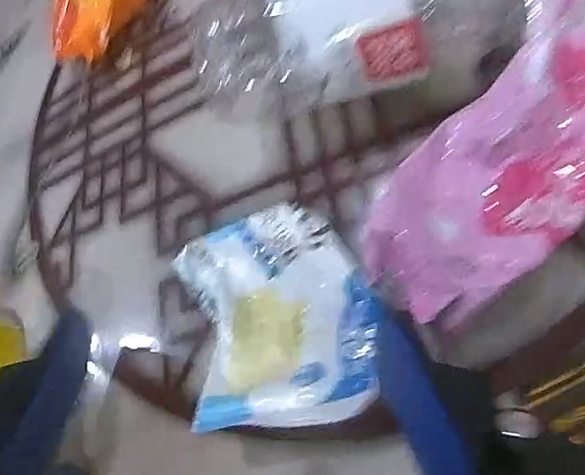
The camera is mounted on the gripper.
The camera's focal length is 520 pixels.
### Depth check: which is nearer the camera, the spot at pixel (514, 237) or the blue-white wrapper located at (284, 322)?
the spot at pixel (514, 237)

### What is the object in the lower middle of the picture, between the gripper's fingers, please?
A blue and white plastic packet

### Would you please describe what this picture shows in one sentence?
A blurry view from a gripper shows several plastic packets and wrappers, including a pink one and a blue and white one, on a pale surface with a dark lattice pattern.

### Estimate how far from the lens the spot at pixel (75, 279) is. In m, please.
~0.281 meters

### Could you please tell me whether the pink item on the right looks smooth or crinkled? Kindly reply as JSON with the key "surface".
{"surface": "crinkled"}

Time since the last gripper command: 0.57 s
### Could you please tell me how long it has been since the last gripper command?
It has been 0.57 s since the last gripper command.

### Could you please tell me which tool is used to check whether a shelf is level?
A spirit level

